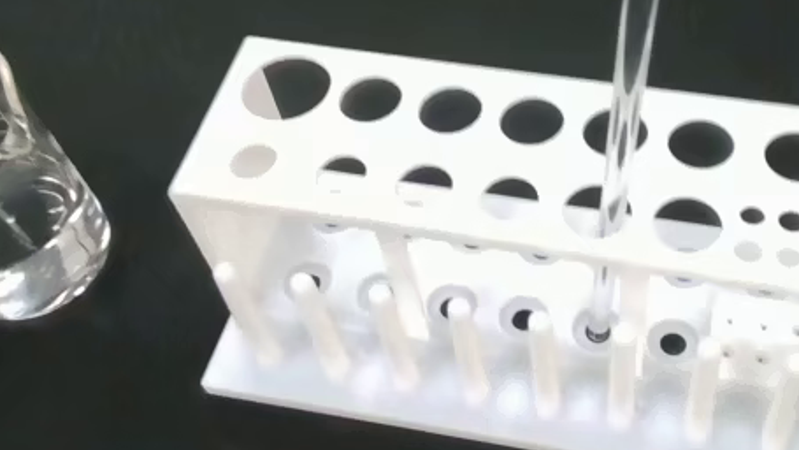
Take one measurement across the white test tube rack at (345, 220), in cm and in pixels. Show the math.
Physical size ≈ 13.2 cm
Edges: (502, 444), (549, 76)
Apparent size = √((549 - 502)² + (444 - 76)²) = 371 px
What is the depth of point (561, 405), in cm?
38.7
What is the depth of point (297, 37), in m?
0.51
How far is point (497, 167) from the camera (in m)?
0.35
